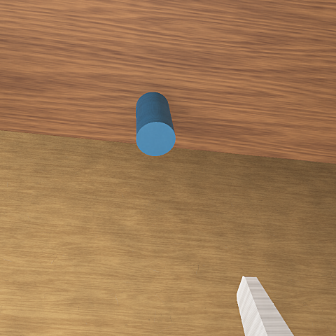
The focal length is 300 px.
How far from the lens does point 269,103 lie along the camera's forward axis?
0.29 meters

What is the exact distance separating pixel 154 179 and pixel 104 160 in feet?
0.44

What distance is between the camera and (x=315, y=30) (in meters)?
0.26

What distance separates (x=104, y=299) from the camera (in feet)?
1.47

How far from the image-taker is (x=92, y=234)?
54.3 cm

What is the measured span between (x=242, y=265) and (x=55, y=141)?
535 millimetres

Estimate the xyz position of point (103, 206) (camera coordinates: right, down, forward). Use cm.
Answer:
(-13.1, 7.9, 60.5)

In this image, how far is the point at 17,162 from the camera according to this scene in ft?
2.19

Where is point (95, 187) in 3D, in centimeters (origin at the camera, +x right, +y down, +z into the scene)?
(-16.0, 4.3, 64.9)

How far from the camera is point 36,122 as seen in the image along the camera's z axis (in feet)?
0.92

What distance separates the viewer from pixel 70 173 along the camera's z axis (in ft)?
2.20

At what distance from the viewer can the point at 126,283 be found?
18.78 inches

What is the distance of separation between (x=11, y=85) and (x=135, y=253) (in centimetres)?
36.0

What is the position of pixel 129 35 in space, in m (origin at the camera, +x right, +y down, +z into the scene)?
(-0.032, -0.108, 0.245)

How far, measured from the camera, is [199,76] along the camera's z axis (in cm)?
27.2
